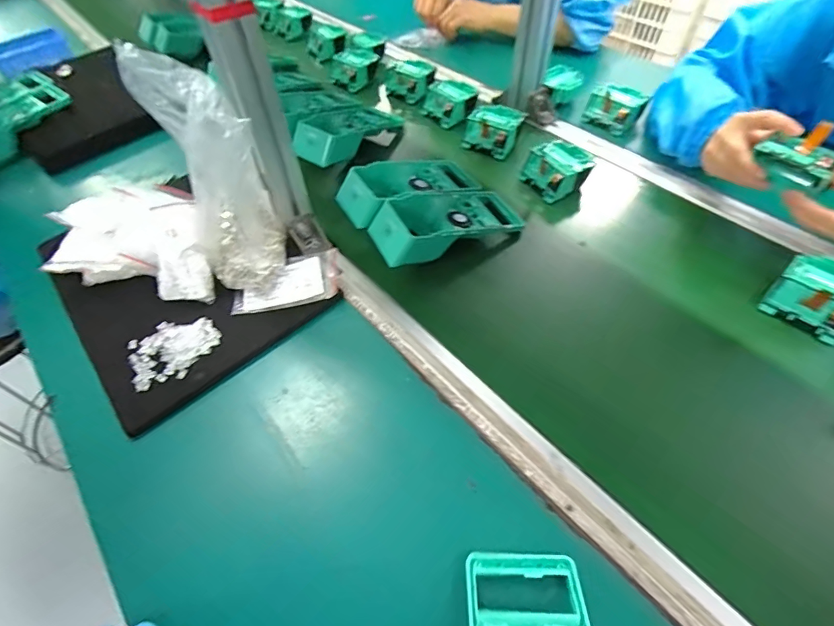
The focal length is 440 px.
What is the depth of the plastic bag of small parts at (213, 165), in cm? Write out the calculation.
Edge pixels: (133, 44), (248, 289)
Real size ~ 29.0 cm
Apparent size = sqrt((248 - 133)**2 + (289 - 44)**2) = 271 px
Distance from the camera = focal length * real size / apparent size = 440 * 29.0 / 271 = 47.1 cm
